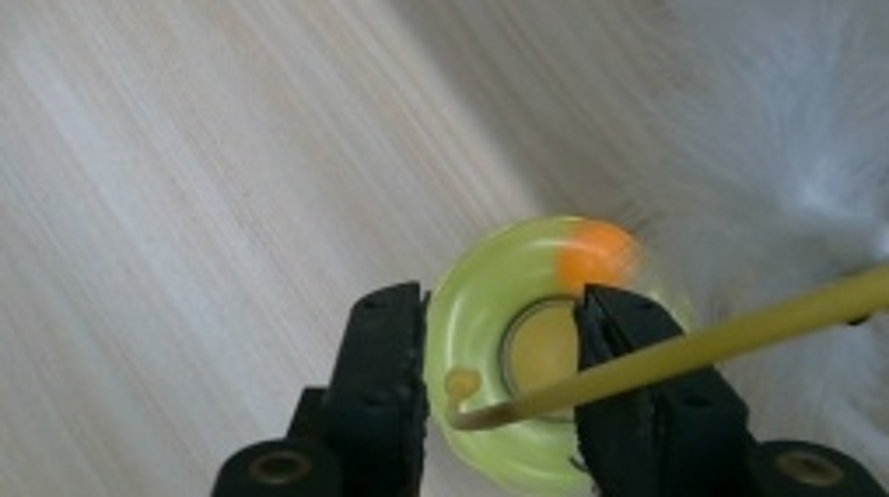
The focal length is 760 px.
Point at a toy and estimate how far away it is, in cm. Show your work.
Position in the image: (491, 355)
Edge pixels: (493, 476), (544, 219)
Size in pixels = sqrt((544 - 493)**2 + (476 - 219)**2) = 262 px
Real size ~ 8.2 cm
Depth = focal length * real size / size in pixels = 760 * 8.2 / 262 = 23.8 cm
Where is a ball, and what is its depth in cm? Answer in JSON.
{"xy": [596, 253], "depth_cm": 23.0}
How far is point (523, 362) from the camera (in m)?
0.228
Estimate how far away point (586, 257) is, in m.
0.229
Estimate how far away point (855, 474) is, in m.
0.072
